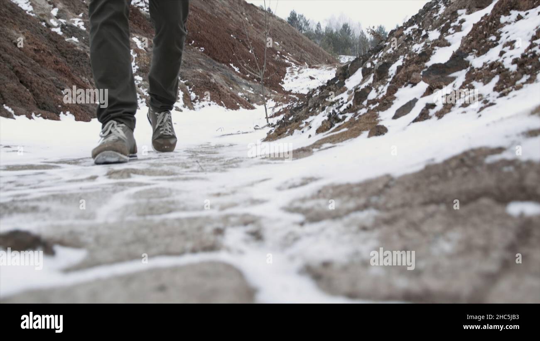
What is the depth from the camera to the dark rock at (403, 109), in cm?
264.8
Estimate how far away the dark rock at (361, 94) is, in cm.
342.6
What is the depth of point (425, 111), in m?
2.33
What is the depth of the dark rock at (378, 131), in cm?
228.1
